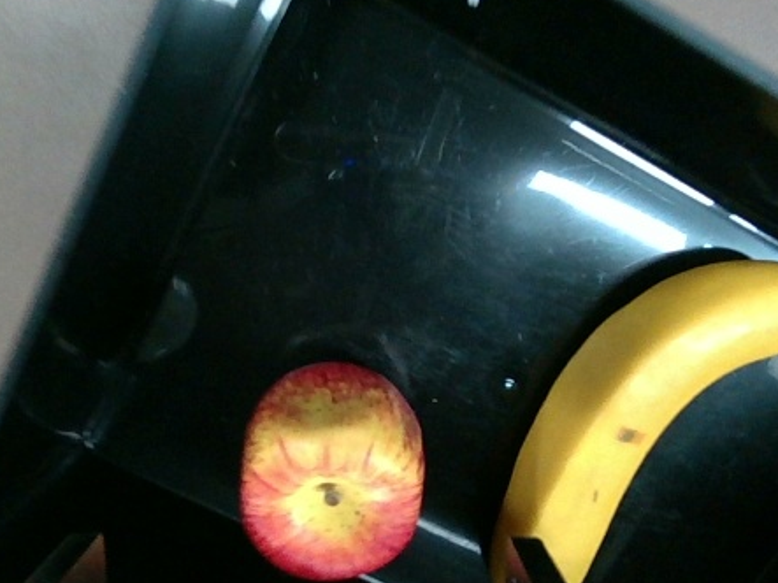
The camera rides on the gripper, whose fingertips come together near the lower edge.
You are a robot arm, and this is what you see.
### What is the two-direction offset between the gripper axis and the banana near [719, 318]?
1. left 0.14m, up 0.05m
2. right 0.14m, down 0.05m
3. left 0.14m, down 0.05m
4. right 0.14m, up 0.05m
4. right 0.14m, up 0.05m

### Where does the apple sit relative to the end effector, in its frame, along all three axes? A rough figure will do.
Right 0.01m, up 0.01m, forward 0.06m.

### If I'm looking through this camera, how far away is the banana near [719, 318]?
1. 0.39m
2. 0.15m
3. 0.64m
4. 0.24m
4. 0.24m

